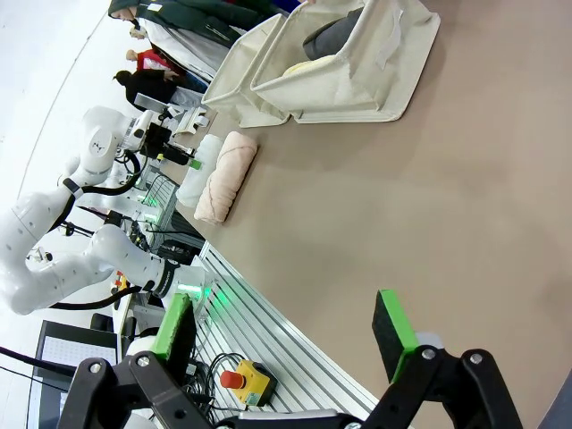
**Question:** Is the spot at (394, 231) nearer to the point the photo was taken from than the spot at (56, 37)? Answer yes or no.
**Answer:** yes

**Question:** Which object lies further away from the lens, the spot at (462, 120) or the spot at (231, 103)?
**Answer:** the spot at (231, 103)

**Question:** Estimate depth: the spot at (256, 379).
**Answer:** ~61 cm

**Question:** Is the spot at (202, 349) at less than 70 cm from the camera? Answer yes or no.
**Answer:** no

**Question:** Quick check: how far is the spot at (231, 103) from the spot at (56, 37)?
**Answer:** ~443 cm

